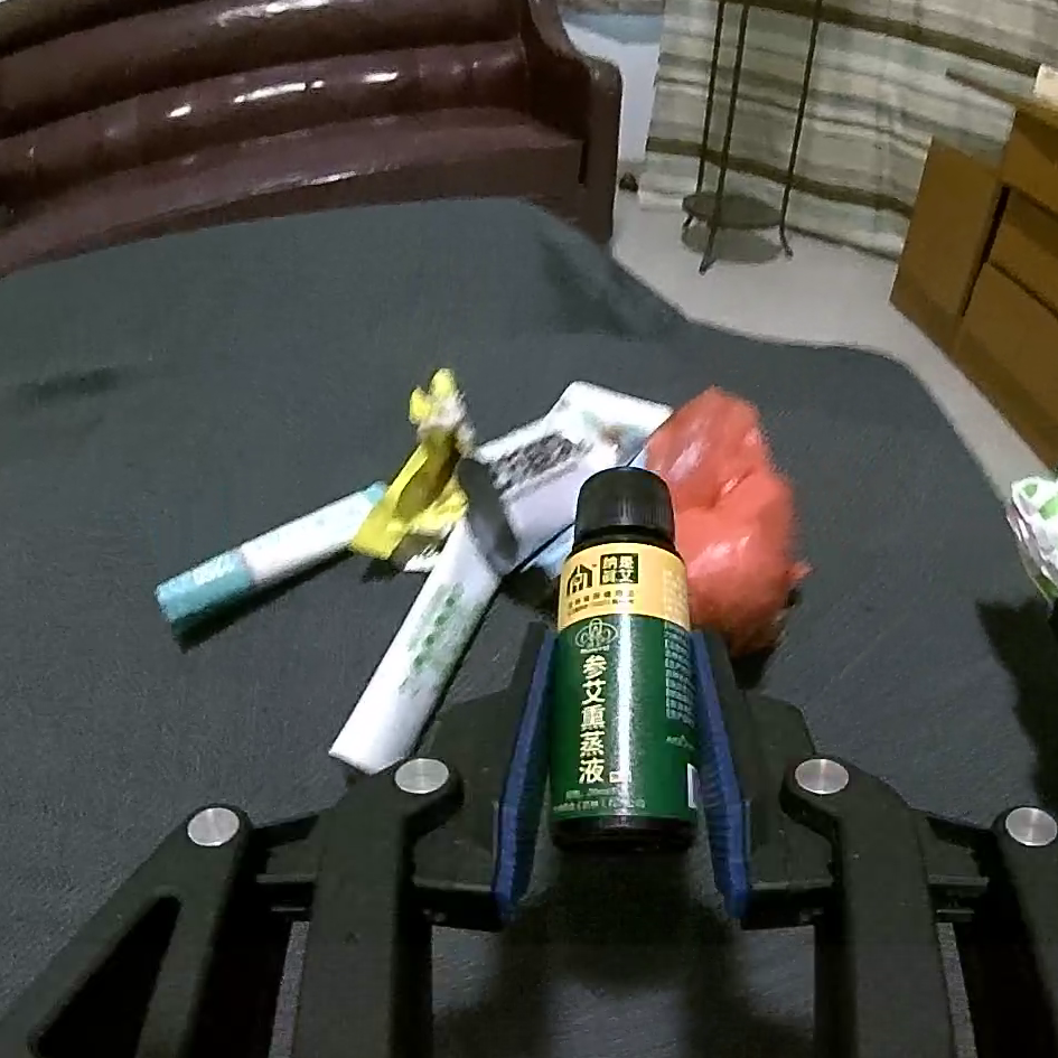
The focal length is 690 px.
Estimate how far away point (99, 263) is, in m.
0.408
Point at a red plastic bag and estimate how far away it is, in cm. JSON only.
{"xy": [732, 527], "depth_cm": 17.6}
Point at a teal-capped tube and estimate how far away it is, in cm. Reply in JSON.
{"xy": [268, 561], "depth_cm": 19.0}
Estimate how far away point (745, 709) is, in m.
0.092
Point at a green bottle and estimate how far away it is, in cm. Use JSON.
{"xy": [623, 695], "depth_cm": 10.1}
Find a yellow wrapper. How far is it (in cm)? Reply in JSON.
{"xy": [424, 483], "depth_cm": 21.5}
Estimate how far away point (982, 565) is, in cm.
22.7
